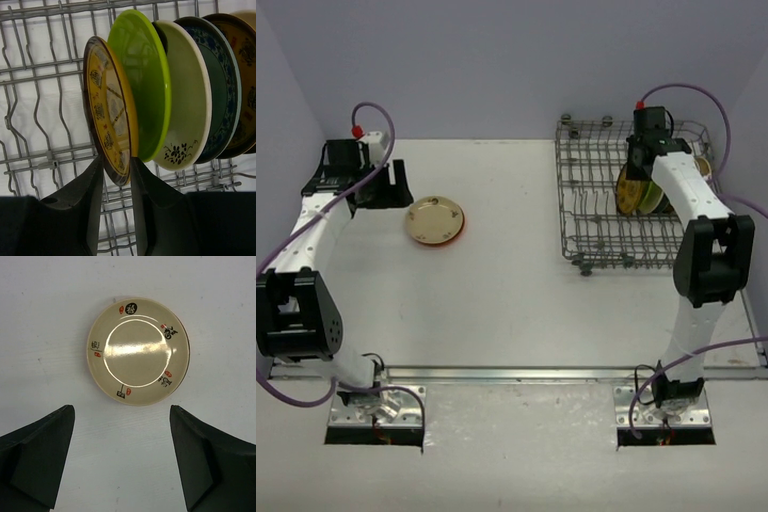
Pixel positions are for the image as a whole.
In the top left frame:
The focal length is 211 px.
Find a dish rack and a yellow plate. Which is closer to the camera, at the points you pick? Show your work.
Dish rack: pixel (9, 80), depth ~ 26.9 cm
Yellow plate: pixel (107, 122), depth ~ 21.6 cm
Compare the depths: 21.6 < 26.9
Closer to the camera: yellow plate
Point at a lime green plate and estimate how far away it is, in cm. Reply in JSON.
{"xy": [145, 69], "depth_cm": 17.3}
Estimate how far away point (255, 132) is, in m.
0.18
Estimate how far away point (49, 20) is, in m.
0.27
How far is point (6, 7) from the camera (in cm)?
25.9
